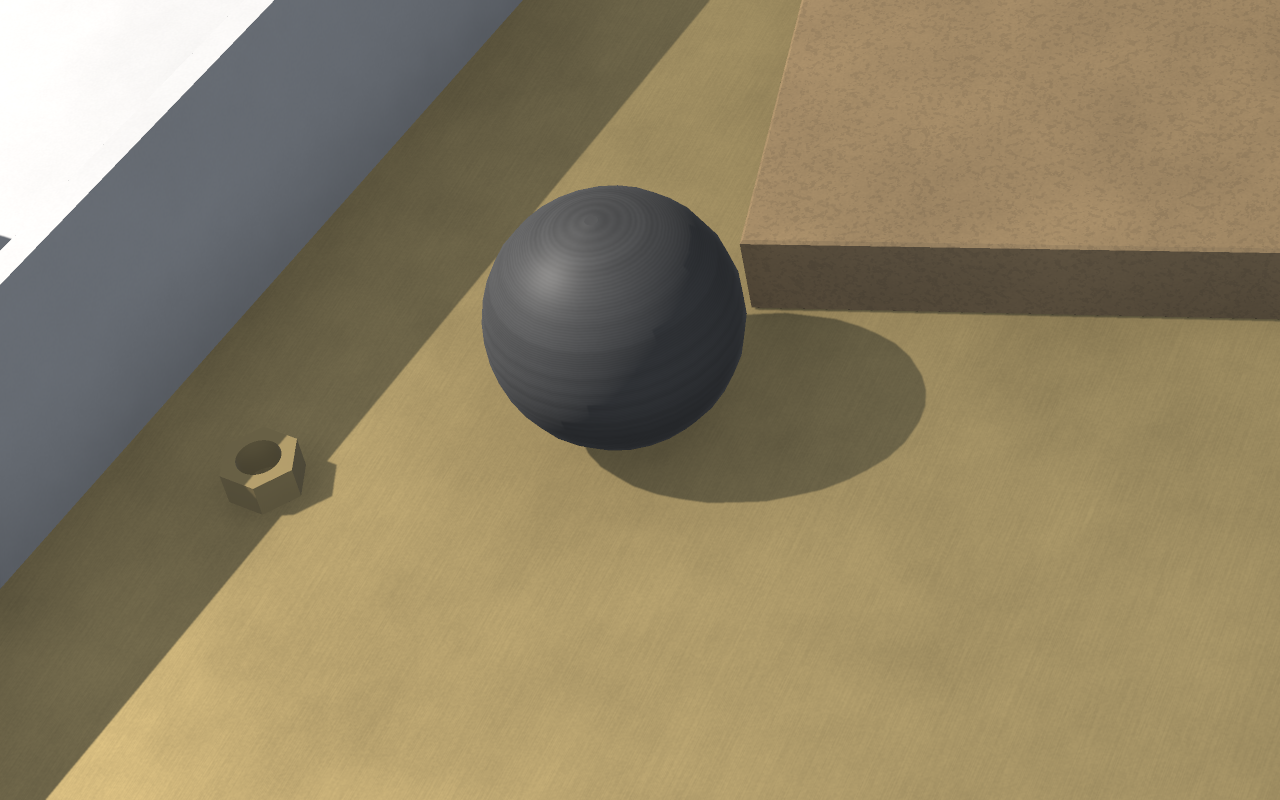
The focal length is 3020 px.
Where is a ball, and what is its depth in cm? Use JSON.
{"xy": [613, 318], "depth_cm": 72.9}
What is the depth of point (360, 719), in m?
0.727
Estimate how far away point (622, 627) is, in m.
0.734
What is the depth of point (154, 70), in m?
0.918
